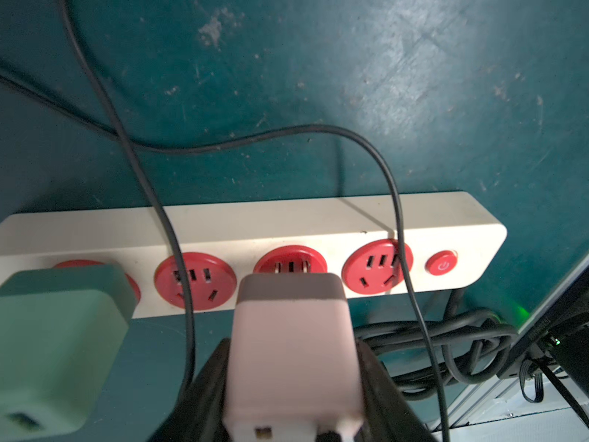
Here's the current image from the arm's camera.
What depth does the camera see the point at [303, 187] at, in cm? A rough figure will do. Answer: 13cm.
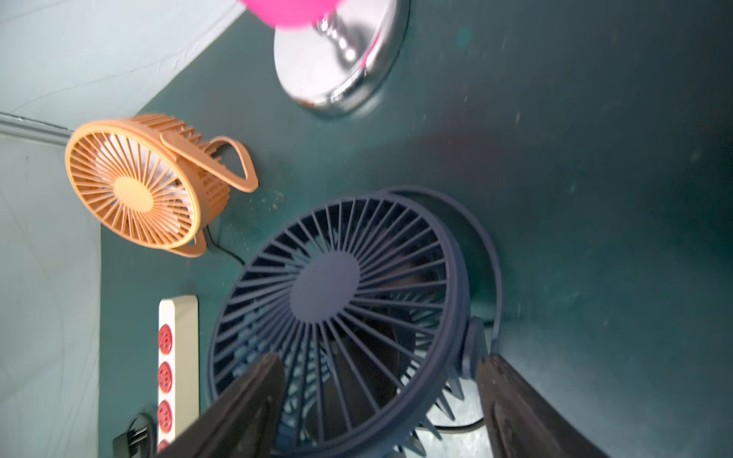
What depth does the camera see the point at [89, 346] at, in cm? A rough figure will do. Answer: 58cm.
